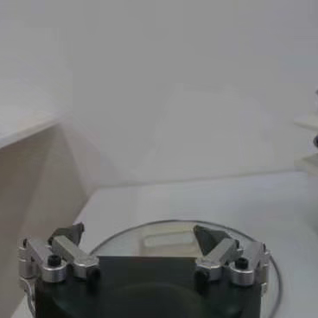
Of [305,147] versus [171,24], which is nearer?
[171,24]

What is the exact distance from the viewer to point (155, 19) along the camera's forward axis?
2.133 feet

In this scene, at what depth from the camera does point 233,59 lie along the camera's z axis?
26.72 inches

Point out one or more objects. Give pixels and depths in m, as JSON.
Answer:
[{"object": "cover", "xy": [154, 242], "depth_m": 0.496}]

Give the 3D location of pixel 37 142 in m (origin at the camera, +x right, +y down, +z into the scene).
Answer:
(-0.331, -0.046, 0.744)

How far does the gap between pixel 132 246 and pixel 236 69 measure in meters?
0.466

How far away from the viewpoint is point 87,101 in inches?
27.89

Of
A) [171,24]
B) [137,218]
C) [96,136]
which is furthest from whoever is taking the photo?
[96,136]

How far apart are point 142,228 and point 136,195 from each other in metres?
0.164

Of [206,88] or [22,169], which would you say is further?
[22,169]

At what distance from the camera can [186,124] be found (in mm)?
726

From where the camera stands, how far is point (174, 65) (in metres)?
0.682

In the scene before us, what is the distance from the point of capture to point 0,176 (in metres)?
0.777

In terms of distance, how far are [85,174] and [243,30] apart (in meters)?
0.525

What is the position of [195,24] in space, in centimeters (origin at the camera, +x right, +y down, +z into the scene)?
(8.2, -30.4, 65.4)

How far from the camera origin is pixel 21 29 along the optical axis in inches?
25.71

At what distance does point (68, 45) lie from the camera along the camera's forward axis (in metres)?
0.666

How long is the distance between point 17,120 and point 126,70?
1.059ft
